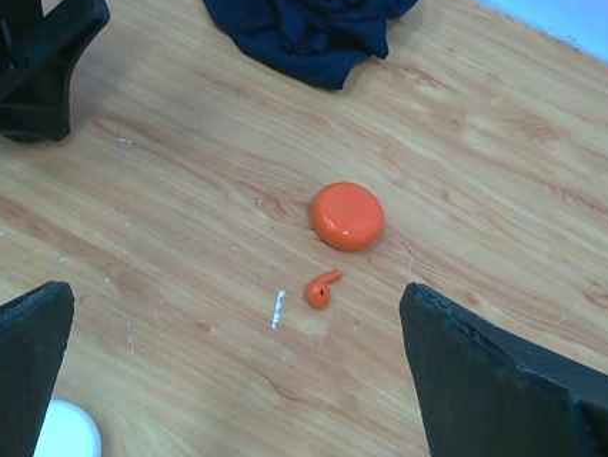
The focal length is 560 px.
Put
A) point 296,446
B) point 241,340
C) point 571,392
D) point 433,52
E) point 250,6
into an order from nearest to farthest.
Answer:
point 571,392 < point 296,446 < point 241,340 < point 250,6 < point 433,52

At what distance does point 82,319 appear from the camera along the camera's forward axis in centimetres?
30.6

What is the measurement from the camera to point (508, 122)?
492 mm

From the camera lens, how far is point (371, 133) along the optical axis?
0.44 meters

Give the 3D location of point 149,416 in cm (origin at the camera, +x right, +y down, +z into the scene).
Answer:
(-8.3, 10.0, 29.1)

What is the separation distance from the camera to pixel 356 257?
37.8cm

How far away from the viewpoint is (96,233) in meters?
0.33

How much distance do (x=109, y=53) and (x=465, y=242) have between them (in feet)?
0.98

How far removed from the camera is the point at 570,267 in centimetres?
42.5

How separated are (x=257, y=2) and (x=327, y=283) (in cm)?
23.6

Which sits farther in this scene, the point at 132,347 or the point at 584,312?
the point at 584,312

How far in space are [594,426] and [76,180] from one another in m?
0.34

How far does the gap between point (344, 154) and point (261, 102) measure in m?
0.08

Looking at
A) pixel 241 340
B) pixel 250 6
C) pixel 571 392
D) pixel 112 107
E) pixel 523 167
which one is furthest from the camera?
pixel 523 167

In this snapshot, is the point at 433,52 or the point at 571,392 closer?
the point at 571,392

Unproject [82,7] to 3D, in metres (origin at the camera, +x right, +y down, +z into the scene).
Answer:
(-0.105, -0.105, 0.253)

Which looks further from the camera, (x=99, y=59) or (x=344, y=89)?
(x=344, y=89)

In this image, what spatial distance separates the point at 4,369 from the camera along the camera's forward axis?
0.11 metres

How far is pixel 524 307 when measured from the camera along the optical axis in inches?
15.55

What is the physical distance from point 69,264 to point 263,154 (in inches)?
6.12

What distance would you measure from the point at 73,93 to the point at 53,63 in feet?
0.35

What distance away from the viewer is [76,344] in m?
0.30

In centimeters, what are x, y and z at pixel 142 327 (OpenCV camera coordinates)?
(-9.3, 5.7, 31.3)
